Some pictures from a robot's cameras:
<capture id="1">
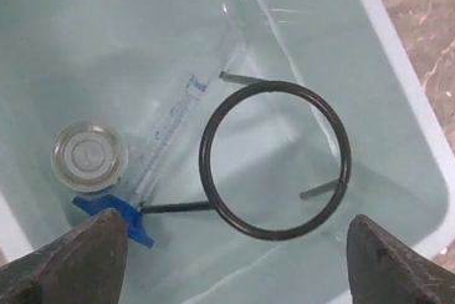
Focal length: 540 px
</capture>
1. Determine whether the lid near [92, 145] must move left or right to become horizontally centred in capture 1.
Right.
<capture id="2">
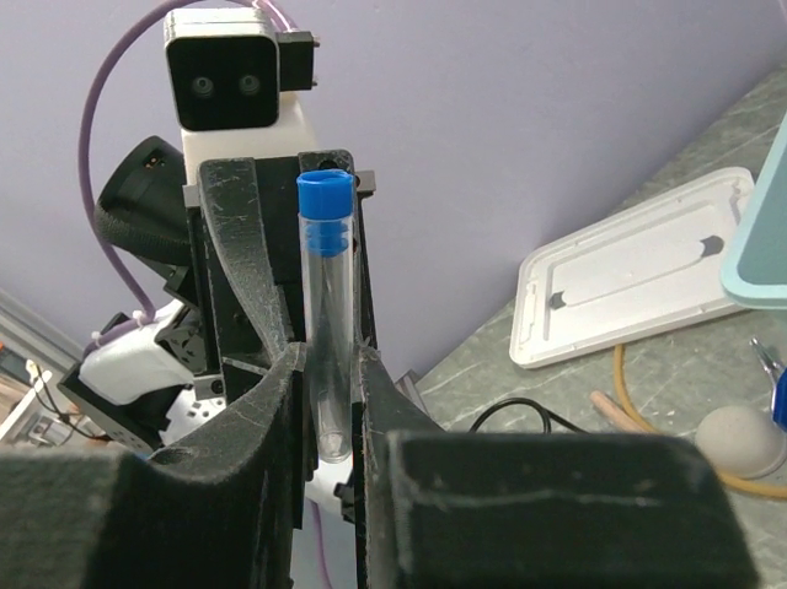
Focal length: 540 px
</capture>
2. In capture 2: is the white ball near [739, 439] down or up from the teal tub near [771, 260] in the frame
Down.
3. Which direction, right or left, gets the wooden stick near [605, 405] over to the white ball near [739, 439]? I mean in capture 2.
Right.
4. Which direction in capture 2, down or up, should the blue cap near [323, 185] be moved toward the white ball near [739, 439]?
Down.
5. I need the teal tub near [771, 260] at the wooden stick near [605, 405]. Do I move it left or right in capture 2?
Left.
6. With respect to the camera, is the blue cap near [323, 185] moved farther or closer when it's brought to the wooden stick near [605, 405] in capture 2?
Farther.
